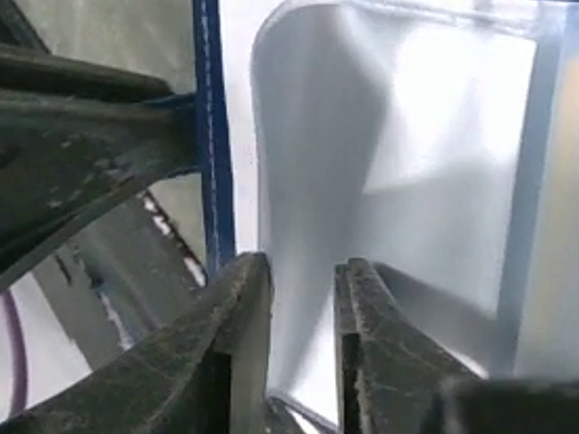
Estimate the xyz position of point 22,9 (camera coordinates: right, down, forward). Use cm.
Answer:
(-10.5, -8.2, 32.7)

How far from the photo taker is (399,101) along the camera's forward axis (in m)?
0.15

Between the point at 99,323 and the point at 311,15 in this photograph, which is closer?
the point at 311,15

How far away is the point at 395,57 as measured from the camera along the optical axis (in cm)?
14.7

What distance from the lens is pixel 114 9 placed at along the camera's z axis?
25.3 centimetres

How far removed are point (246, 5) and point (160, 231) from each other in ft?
0.36

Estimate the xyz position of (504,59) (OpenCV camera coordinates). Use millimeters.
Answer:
(34, -25, 128)

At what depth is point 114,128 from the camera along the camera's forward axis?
17.2cm

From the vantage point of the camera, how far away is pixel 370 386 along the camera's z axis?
8.6 centimetres

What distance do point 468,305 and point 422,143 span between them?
1.20 inches

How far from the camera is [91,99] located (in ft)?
0.61

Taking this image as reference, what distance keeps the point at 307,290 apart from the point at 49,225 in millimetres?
59

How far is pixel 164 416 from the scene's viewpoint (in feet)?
0.26

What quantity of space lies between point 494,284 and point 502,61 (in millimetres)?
39

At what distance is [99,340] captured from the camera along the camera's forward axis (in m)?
0.34

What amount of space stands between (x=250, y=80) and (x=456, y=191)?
5.8 centimetres

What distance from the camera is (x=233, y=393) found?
0.334 feet

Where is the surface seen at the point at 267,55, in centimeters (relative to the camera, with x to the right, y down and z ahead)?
(-0.5, -3.4, 17.5)

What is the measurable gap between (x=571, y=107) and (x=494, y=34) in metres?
0.02
